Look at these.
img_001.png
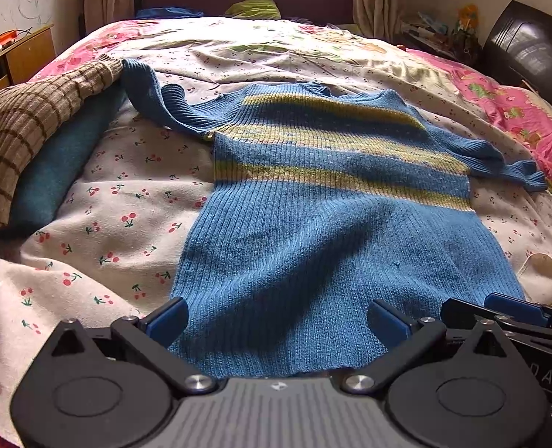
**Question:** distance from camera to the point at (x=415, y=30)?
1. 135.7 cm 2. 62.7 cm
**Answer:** 1. 135.7 cm

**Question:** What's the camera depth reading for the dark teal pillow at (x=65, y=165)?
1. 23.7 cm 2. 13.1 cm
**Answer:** 1. 23.7 cm

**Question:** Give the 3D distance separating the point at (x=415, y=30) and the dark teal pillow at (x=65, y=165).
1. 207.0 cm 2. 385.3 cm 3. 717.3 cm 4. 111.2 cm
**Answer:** 1. 207.0 cm

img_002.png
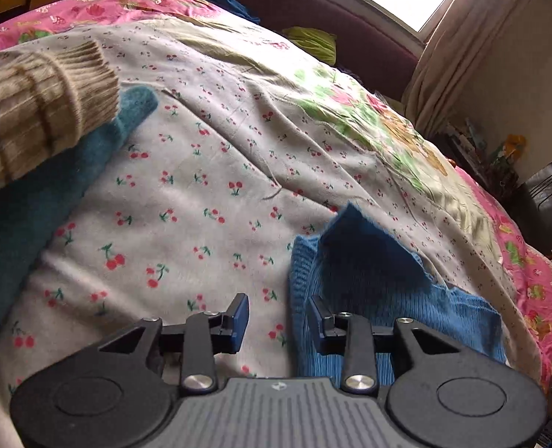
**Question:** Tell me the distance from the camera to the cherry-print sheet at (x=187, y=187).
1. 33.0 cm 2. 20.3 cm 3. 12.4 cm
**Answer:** 2. 20.3 cm

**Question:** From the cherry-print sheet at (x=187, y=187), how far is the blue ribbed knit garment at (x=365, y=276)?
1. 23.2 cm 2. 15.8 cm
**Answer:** 2. 15.8 cm

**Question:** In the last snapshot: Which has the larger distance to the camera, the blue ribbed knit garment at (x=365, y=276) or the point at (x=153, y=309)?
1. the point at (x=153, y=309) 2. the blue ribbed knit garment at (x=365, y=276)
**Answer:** 2. the blue ribbed knit garment at (x=365, y=276)

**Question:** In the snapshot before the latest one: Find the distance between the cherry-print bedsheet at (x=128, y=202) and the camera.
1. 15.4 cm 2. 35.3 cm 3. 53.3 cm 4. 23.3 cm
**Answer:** 4. 23.3 cm

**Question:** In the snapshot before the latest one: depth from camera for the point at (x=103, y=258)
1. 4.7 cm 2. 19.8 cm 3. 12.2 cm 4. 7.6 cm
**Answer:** 2. 19.8 cm

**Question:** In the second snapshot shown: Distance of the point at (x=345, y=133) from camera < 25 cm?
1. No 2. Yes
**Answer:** 1. No

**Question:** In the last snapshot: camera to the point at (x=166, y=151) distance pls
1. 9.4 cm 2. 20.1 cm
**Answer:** 2. 20.1 cm

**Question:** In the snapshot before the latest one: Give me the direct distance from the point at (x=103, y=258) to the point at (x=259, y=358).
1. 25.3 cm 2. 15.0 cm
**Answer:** 2. 15.0 cm

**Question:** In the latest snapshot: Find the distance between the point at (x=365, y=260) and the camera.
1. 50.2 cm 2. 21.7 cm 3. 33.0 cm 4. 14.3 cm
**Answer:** 2. 21.7 cm

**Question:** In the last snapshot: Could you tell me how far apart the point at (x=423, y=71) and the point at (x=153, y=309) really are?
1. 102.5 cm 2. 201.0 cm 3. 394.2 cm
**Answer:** 2. 201.0 cm

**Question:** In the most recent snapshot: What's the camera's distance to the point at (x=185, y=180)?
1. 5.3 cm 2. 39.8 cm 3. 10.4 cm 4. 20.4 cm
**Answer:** 4. 20.4 cm

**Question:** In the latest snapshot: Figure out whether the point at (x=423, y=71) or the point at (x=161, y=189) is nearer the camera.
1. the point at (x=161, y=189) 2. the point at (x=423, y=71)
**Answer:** 1. the point at (x=161, y=189)

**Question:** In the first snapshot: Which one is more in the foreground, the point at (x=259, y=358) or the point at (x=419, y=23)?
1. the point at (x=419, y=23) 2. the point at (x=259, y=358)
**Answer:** 2. the point at (x=259, y=358)

